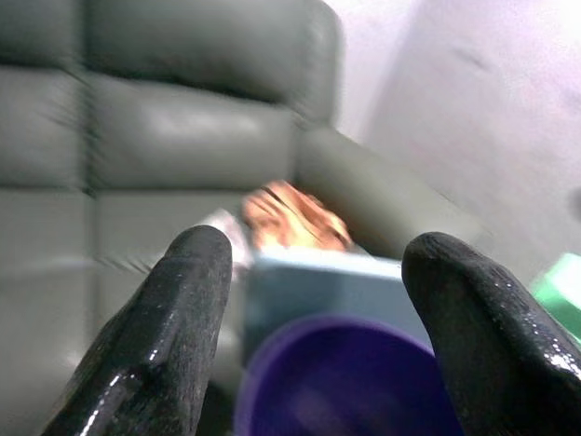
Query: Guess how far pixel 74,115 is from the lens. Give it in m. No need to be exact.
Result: Approximately 0.82 metres
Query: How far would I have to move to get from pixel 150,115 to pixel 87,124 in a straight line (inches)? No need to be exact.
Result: Approximately 5 inches
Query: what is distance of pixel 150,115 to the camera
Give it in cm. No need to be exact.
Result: Approximately 85 centimetres
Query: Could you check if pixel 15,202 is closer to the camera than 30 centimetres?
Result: No
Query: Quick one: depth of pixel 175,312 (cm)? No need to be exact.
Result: Approximately 6 centimetres
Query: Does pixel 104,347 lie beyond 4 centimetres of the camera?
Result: Yes
